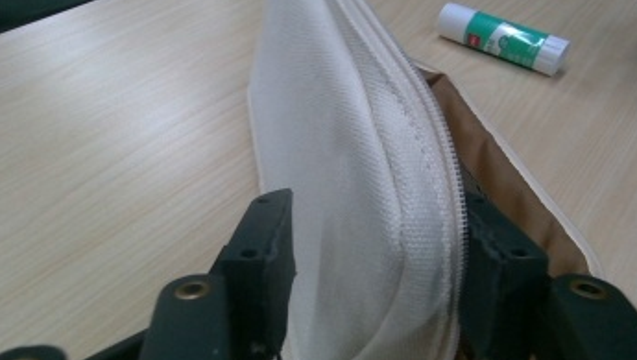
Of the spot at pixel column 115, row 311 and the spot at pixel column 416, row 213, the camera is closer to the spot at pixel column 416, row 213.
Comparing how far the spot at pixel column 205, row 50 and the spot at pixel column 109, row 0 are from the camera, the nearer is the spot at pixel column 205, row 50.
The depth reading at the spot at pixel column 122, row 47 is 0.35 m.
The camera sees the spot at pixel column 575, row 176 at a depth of 0.23 m.
